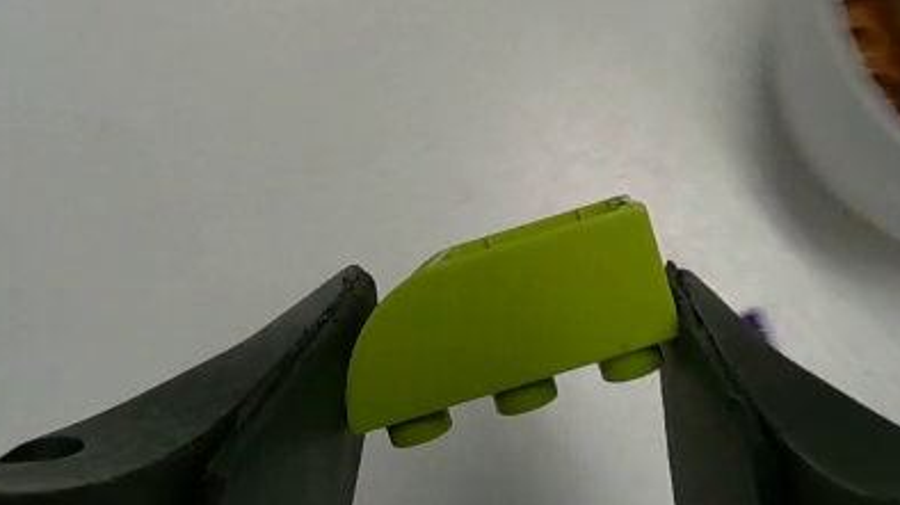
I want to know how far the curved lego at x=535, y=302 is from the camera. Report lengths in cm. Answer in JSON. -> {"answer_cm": 12.3}
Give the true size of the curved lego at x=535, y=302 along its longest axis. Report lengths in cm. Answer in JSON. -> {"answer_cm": 4.5}
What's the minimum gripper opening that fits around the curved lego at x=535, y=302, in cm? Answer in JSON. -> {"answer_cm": 2.5}
